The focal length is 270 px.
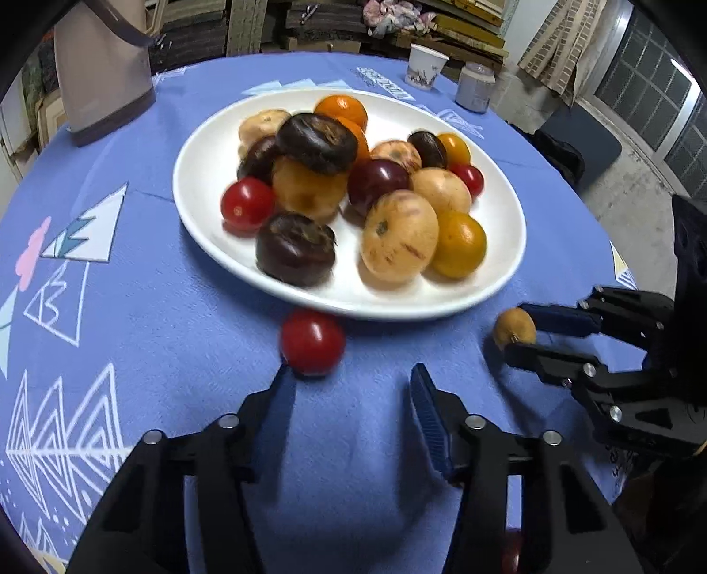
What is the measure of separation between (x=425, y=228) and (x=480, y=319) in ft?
0.25

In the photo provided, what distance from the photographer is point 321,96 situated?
217 mm

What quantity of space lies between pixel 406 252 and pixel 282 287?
0.186ft

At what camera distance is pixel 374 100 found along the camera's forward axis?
22.8cm

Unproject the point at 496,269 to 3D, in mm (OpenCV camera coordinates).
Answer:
(85, -19, 147)

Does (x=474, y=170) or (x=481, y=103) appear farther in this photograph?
(x=481, y=103)

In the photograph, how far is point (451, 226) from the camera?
0.439 feet

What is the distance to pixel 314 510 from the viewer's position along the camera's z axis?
0.10 m

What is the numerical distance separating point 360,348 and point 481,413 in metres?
0.08

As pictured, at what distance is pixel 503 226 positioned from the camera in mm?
177

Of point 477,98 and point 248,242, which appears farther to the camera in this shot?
point 477,98

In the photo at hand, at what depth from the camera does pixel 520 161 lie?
30.4 cm

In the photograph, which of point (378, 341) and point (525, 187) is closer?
point (378, 341)

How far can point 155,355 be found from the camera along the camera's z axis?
0.369 ft

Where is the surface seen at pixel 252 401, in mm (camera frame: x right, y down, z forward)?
(-36, 36, 86)

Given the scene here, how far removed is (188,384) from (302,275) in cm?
7.8

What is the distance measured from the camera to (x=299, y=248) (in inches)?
4.59

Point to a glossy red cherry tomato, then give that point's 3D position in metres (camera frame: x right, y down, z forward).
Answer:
[313, 342], at (-0.017, 0.017, 0.109)
